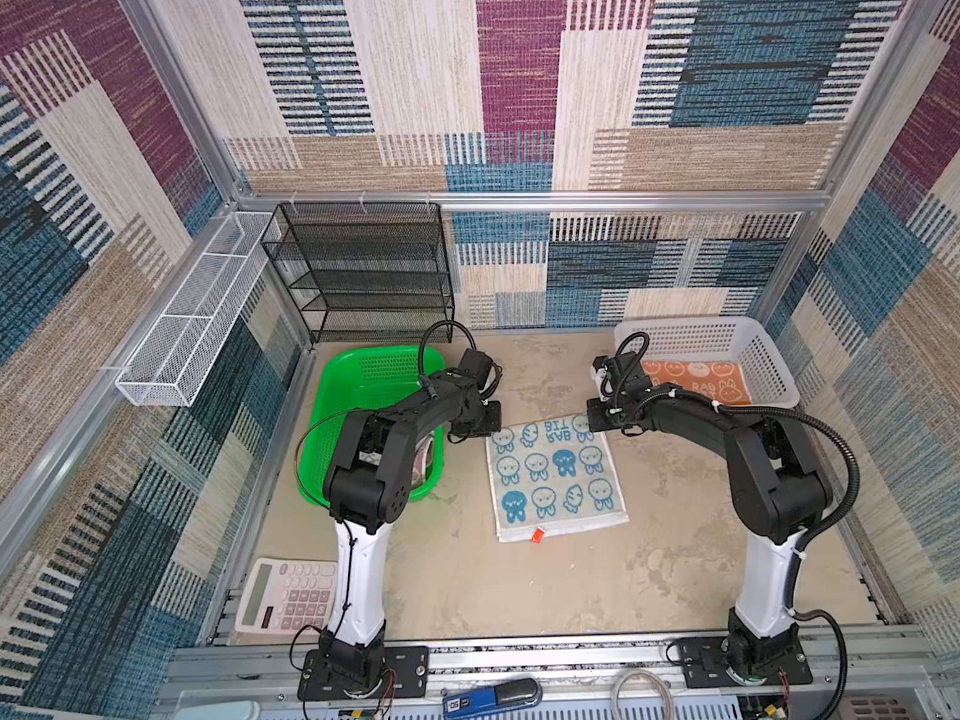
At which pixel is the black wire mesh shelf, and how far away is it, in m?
(361, 271), 1.116 m
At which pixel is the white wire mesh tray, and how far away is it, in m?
(173, 360), 0.719 m
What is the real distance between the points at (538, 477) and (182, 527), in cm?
63.8
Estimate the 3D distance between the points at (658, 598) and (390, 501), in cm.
53.2
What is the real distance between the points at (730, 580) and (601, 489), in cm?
27.3
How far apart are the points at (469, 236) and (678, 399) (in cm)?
60.8
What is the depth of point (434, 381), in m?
0.754
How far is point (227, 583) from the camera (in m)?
0.896
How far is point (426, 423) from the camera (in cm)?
66.5
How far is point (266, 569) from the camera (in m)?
0.825
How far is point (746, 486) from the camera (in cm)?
54.4
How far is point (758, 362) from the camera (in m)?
1.076
